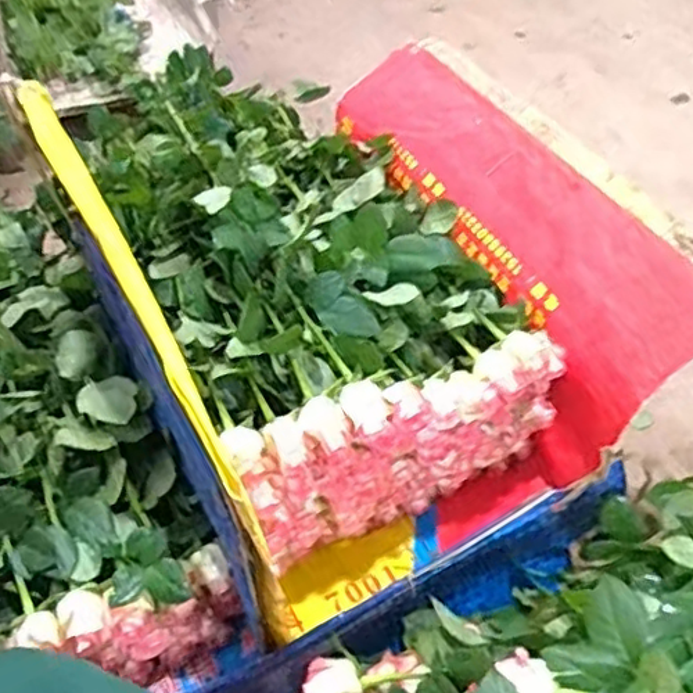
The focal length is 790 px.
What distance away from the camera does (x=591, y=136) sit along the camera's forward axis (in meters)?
1.694

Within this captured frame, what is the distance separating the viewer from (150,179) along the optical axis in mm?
1015

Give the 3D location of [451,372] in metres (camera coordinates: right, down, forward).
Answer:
(0.110, 0.027, 0.827)

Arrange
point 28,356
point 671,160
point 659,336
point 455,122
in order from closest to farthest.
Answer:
1. point 659,336
2. point 28,356
3. point 455,122
4. point 671,160

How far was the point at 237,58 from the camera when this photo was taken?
175.7 centimetres

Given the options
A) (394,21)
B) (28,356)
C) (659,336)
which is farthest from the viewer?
(394,21)

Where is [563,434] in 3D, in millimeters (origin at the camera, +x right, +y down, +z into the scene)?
(251, 102, 904)

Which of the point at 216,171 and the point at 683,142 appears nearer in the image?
the point at 216,171

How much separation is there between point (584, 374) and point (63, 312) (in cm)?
61.5

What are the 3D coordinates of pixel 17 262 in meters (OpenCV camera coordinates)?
(-0.431, -0.109, 1.046)

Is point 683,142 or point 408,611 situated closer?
point 408,611

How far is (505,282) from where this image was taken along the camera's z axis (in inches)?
37.31

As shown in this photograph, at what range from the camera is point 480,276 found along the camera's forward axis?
3.208 ft

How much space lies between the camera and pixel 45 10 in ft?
4.678

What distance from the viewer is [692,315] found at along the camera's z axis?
2.620 feet

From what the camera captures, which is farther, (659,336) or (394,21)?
(394,21)

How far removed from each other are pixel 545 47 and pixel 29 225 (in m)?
1.381

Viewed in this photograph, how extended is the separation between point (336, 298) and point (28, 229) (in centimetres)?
47.7

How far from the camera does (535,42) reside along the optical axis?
1.962 m

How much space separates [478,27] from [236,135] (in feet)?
3.543

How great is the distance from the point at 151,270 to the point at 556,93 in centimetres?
124.5

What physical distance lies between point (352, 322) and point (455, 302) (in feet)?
0.413

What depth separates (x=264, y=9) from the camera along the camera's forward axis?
1895 millimetres
